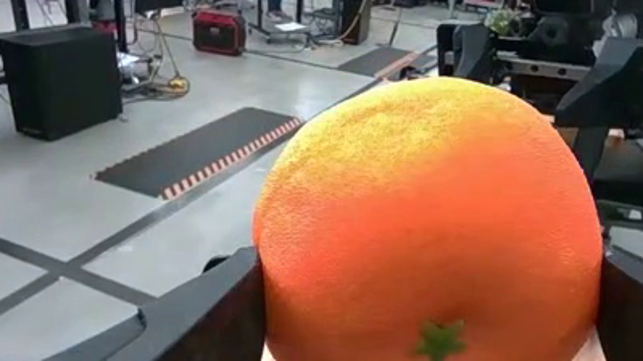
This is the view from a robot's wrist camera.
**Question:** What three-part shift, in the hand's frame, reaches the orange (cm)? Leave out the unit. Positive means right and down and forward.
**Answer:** (-0.4, -1.7, -1.5)

